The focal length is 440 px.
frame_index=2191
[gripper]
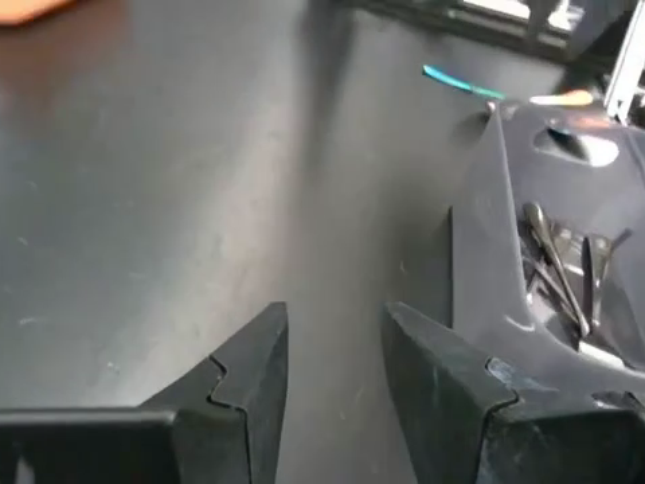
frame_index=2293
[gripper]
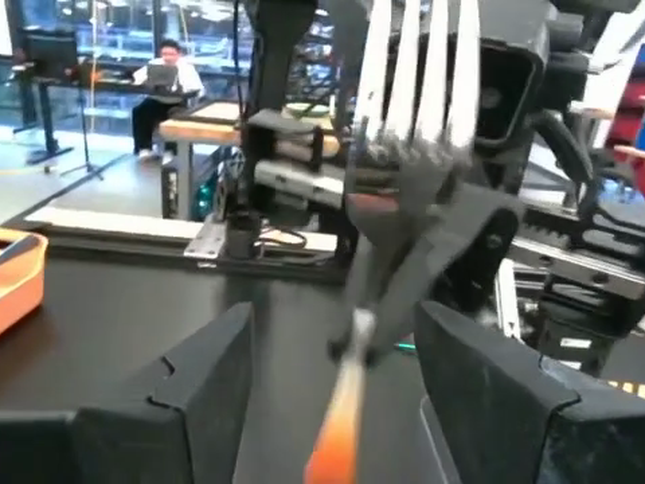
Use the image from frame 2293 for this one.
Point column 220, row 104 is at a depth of 2.40 meters.
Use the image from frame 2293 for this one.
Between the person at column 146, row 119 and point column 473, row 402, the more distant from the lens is the person at column 146, row 119.
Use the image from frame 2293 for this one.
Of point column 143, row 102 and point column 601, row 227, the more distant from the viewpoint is point column 143, row 102.
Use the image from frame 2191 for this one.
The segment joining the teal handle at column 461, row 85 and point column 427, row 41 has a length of 0.11 meters.
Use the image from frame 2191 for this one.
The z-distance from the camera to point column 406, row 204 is 0.34 meters.
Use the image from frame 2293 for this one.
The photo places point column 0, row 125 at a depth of 4.00 meters.
